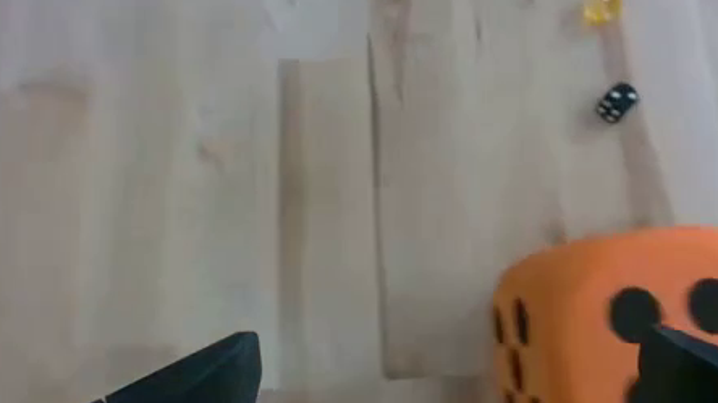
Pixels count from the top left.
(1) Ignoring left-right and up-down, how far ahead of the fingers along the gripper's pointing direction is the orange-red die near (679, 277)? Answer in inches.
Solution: 2.1 in.
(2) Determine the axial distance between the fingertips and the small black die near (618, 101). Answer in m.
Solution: Roughly 0.163 m.
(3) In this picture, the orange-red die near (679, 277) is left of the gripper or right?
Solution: Right, no doubt.
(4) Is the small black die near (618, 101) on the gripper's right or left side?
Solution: right
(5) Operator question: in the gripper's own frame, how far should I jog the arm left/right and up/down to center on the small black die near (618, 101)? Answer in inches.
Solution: It's 3.4 in right and 1.7 in up in the gripper's frame.
